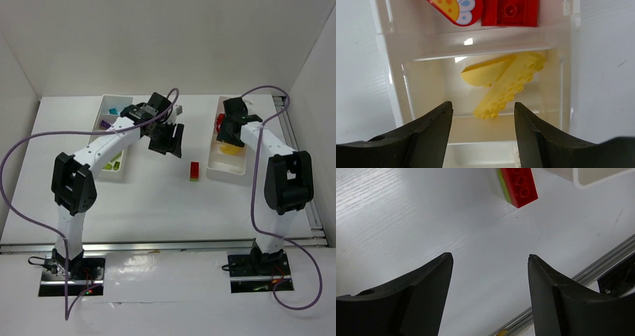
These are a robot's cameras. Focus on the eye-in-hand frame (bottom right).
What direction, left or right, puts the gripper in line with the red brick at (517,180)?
right

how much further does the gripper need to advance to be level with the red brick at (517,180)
12.8 cm

